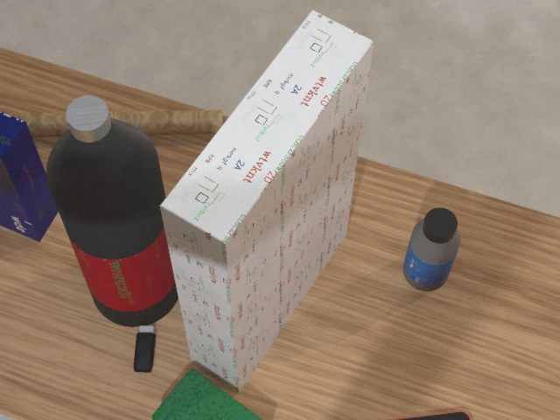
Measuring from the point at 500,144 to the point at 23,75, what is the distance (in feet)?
3.237

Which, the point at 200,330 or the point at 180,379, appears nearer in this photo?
the point at 200,330

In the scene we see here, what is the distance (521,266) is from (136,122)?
0.415 meters

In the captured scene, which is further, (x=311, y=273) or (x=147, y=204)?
(x=311, y=273)

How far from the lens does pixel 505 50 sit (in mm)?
1965

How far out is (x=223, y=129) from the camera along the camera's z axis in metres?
0.737

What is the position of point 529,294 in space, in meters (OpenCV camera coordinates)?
(0.243, 0.082, 1.033)

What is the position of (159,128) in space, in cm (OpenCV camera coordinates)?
(-12.4, -8.4, 109.4)

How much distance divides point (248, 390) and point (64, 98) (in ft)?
1.248

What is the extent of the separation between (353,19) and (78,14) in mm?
519

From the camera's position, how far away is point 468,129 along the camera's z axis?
1.887m

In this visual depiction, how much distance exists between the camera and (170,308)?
40.08 inches

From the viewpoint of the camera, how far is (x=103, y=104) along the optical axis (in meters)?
0.762

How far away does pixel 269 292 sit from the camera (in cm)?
88.3

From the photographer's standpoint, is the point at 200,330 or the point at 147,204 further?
the point at 200,330

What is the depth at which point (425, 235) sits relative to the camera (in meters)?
0.957

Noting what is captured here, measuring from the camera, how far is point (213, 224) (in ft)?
2.306
